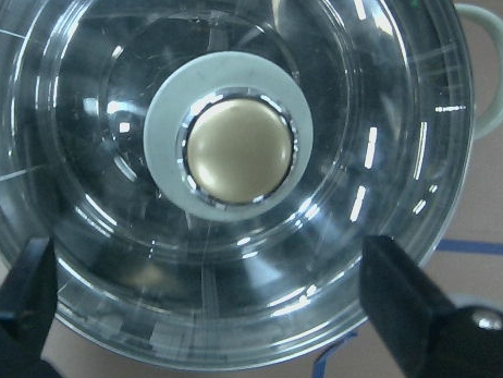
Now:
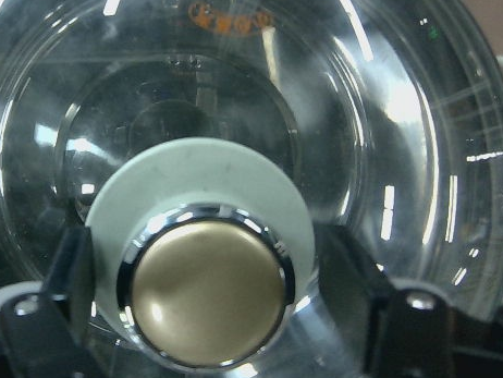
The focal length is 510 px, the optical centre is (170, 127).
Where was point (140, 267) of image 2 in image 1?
[193, 129]
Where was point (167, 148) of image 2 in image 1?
[207, 58]
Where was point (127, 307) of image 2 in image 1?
[183, 159]
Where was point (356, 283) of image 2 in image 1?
on the gripper
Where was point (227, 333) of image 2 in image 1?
[252, 175]
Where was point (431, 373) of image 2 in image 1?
on the gripper
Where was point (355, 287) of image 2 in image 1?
on the gripper
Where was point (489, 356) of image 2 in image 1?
on the gripper
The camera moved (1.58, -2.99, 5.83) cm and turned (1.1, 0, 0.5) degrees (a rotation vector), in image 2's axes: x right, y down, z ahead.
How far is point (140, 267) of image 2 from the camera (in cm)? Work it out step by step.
Same point in image 1: (193, 129)
Lens distortion: small
Without the rotation = (193, 129) rotated by (-1.1, 0, -0.5) degrees = (193, 139)
Disparity in y = 139 − 267 = -128 px
Pixels from centre = 139 − 127 = 12 px
Depth = (focal length × move down − pixels from centre × move ahead) ÷ disparity = (510 × (-2.99) − 12 × 5.83) ÷ (-128) = (-1524.9 − 69.96) ÷ (-128) = -1594.86 ÷ (-128) = 12.5 cm
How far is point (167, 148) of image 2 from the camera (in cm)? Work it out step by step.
Same point in image 1: (207, 58)
Lens distortion: small
Without the rotation = (207, 58) rotated by (-1.1, 0, -0.5) degrees = (206, 68)
Disparity in y = 68 − 148 = -80 px
Pixels from centre = 68 − 127 = -59 px
Depth = (focal length × move down − pixels from centre × move ahead) ÷ disparity = (510 × (-2.99) − (-59) × 5.83) ÷ (-80) = (-1524.9 − (-343.97)) ÷ (-80) = -1180.93 ÷ (-80) = 14.8 cm
